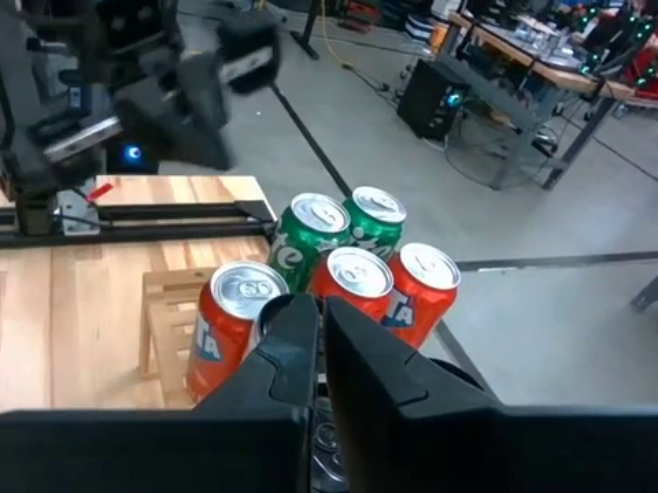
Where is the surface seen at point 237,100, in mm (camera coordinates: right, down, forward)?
(-657, -1047, 3143)

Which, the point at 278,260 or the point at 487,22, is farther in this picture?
the point at 487,22

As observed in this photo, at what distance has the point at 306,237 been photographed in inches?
14.87

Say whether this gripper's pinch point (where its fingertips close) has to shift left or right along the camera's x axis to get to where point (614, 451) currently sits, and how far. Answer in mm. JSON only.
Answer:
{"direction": "right", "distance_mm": 23}

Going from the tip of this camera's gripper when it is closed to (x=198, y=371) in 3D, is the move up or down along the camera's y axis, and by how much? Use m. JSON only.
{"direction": "down", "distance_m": 0.075}

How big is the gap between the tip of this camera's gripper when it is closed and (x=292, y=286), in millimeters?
302

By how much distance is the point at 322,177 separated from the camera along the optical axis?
268.4 cm

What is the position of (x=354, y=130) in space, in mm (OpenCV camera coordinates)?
(179, -855, 3323)

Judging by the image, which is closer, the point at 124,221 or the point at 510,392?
the point at 124,221

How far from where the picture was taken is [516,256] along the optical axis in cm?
263.7

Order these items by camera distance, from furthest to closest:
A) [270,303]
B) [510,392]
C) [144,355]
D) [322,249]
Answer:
[510,392] → [144,355] → [322,249] → [270,303]

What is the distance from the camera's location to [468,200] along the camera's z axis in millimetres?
2994

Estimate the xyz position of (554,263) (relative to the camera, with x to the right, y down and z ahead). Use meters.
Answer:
(1.293, 0.098, 2.706)

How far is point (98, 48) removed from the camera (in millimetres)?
274

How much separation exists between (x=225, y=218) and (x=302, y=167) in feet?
6.38

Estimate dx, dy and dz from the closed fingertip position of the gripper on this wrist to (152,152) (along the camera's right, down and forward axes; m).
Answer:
(-0.116, -0.079, 0.174)

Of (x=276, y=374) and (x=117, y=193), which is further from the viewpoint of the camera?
(x=117, y=193)

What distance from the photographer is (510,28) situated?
3.38 metres

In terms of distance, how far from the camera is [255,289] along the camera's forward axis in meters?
0.30

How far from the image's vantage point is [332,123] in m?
3.30

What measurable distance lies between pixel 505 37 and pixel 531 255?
5.087 ft

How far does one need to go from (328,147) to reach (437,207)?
816mm

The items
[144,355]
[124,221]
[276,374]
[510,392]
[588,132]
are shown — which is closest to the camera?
[276,374]

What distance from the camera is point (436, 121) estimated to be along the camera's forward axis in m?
3.48

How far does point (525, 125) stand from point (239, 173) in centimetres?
196.0

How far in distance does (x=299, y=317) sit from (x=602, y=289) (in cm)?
297.4

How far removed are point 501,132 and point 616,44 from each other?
0.83 metres
